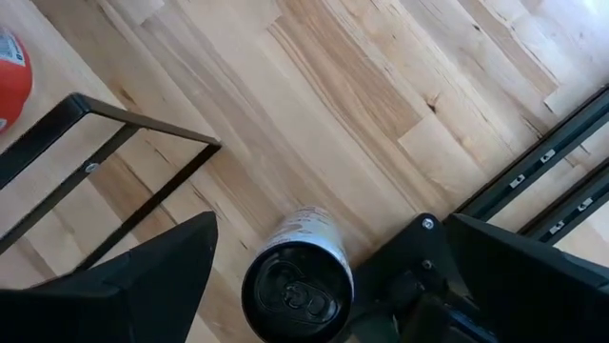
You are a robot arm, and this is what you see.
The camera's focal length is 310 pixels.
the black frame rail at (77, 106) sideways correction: 0.107 m to the left
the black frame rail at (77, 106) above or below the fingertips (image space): above
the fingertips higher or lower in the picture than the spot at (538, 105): lower
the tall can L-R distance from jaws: 0.017 m to the left
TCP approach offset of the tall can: 0.024 m
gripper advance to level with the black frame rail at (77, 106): 0.032 m
